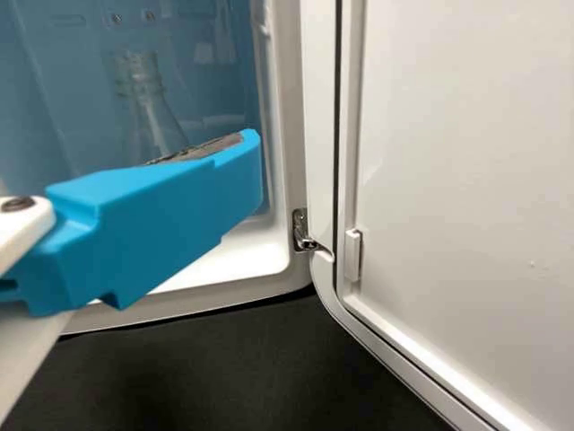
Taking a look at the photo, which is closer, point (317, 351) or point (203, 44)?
point (317, 351)

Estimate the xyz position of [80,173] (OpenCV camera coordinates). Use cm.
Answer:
(-21.6, -4.5, 42.0)

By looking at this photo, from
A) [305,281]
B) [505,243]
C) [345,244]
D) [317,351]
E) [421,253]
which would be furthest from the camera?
[305,281]

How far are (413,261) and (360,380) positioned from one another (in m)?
0.089

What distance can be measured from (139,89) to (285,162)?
9.03 inches

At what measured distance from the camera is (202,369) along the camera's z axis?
0.823 feet

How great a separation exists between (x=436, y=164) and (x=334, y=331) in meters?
0.148

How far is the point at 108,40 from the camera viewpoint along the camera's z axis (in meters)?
0.369

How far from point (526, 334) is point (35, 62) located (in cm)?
42.8

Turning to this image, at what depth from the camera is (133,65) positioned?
383 mm

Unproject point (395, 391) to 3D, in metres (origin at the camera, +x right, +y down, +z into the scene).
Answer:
(0.065, 0.101, 0.228)

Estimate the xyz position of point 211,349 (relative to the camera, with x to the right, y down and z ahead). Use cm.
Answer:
(-4.8, 9.0, 26.4)

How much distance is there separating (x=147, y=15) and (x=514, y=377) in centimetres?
39.2

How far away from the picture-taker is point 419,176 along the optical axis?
0.174 m

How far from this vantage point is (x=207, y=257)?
0.305 meters

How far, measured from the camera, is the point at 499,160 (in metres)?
0.142

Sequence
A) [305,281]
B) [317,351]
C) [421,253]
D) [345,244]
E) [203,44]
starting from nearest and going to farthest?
[421,253] < [345,244] < [317,351] < [305,281] < [203,44]

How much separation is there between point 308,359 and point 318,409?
34 millimetres

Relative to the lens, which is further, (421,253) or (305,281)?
(305,281)

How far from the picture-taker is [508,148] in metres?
0.138

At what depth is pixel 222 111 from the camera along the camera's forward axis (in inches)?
16.58

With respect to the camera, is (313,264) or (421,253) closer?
(421,253)

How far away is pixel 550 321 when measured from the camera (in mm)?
144
